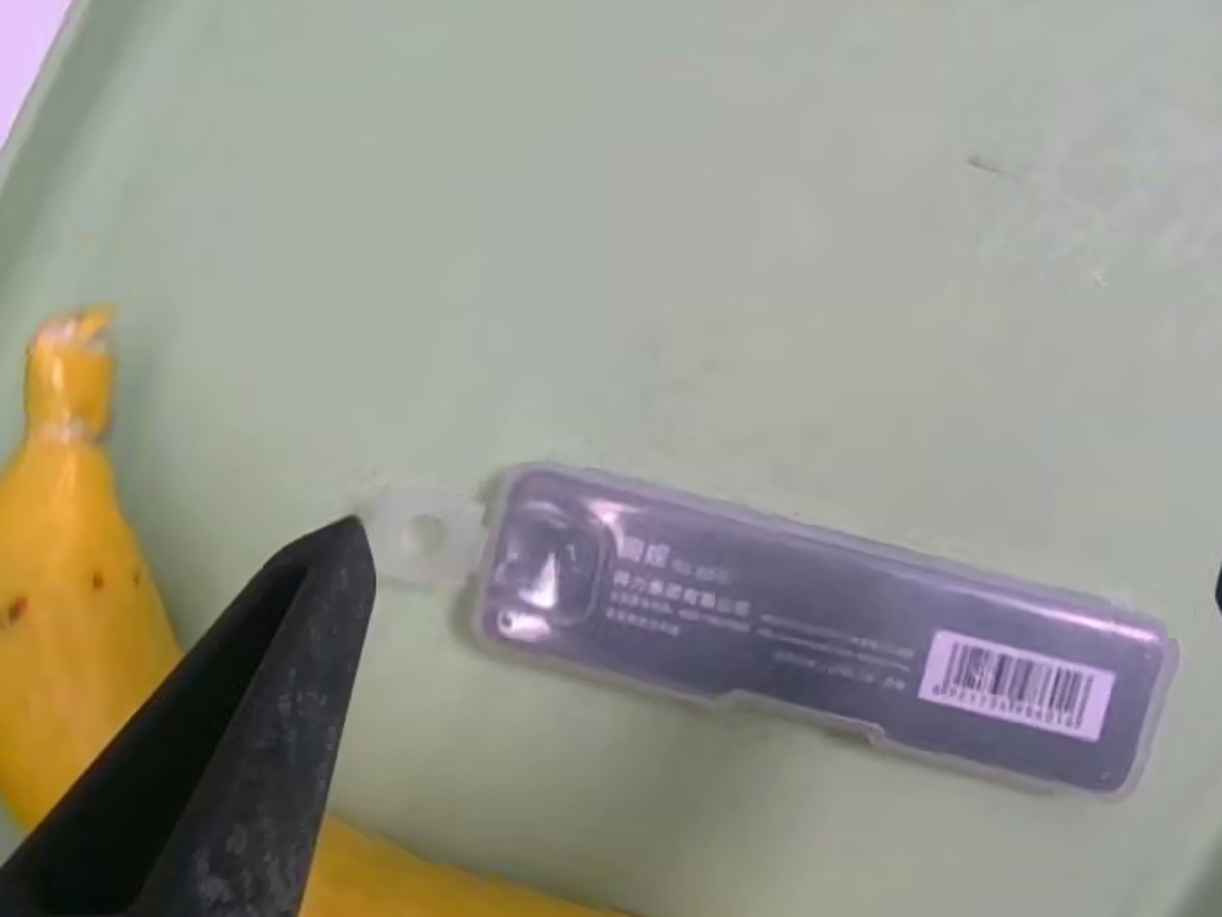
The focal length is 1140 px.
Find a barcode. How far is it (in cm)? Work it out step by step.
Pixel: (1018, 686)
Opposite edges: (926, 664), (1106, 708)
Span in pixels = √((1106 - 926)² + (708 - 664)²) = 185 px
True span ≈ 3.4 cm
Distance = focal length × true span / span in pixels = 1140 × 3.4 / 185 = 21.0 cm
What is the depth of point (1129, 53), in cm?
20.9
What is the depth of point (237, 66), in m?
0.209
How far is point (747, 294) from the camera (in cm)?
21.3
